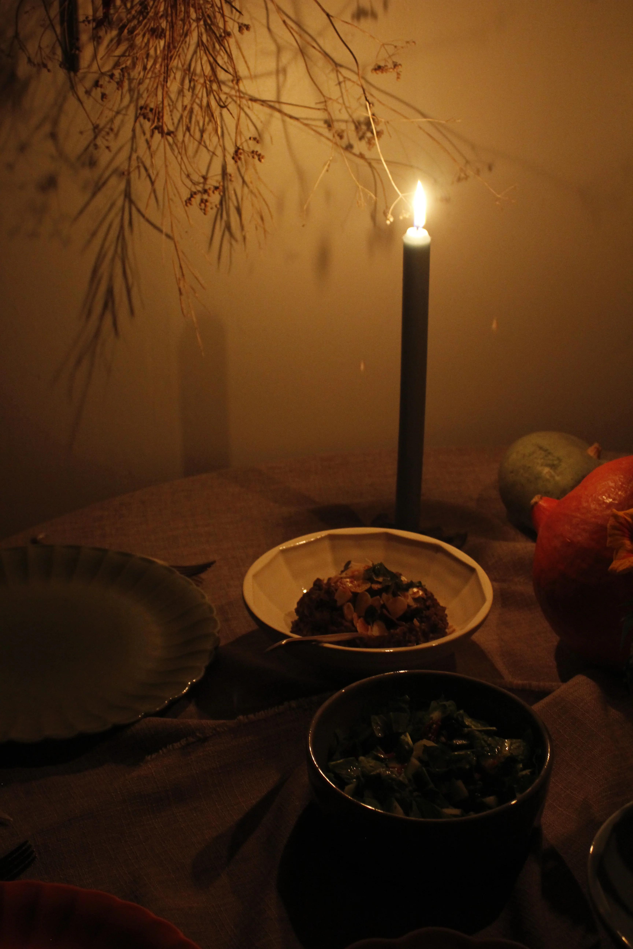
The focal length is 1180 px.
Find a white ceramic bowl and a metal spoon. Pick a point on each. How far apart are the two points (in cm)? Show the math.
White ceramic bowl: at (374, 547), depth ≈ 96.3 cm
Metal spoon: at (316, 639), depth ≈ 81.0 cm
Difference in the image plane ≈ 7.2 cm
Depth difference = 96.3 - 81.0 = 15.3 cm
Total distance = sqrt(difference in the image plane^2 + depth difference^2) = sqrt(7.2^2 + 15.3^2) = 16.9 cm
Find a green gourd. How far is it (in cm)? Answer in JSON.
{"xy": [543, 471], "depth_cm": 104.1}
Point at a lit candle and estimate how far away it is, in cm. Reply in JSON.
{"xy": [413, 369], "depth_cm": 97.9}
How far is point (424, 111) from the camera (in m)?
1.317
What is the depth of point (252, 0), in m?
1.228
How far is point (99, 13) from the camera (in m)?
1.204
